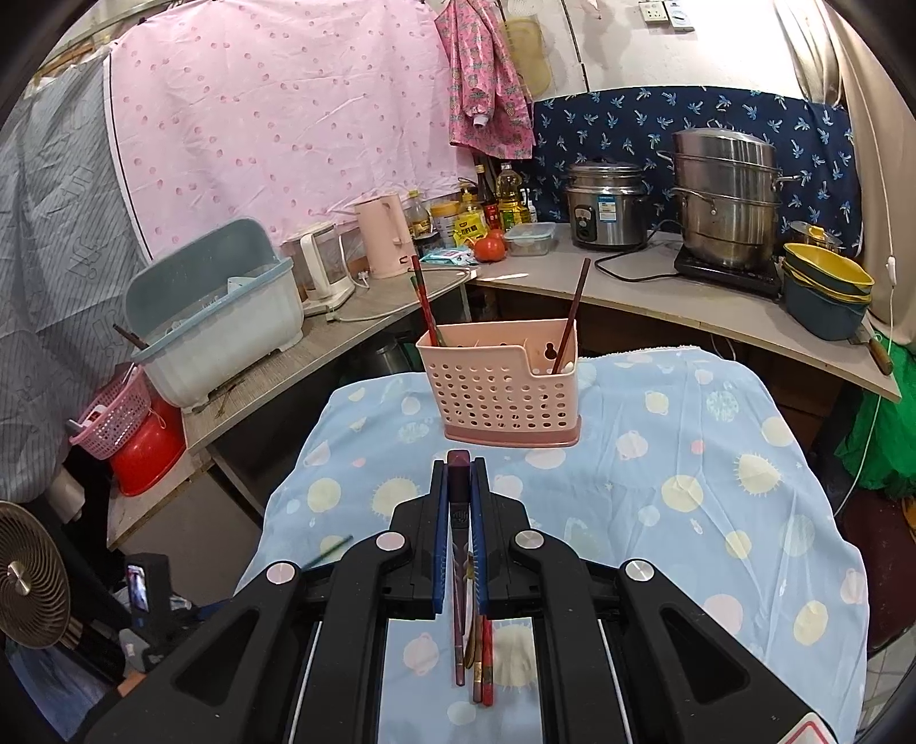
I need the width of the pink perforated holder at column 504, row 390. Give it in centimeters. 17.9 cm.
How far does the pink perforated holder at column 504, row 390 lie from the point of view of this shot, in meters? 0.412 m.
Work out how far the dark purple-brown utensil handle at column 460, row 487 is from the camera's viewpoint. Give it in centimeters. 11.6 cm.
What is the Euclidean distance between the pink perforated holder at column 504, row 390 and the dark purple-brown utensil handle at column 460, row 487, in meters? 0.302 m.
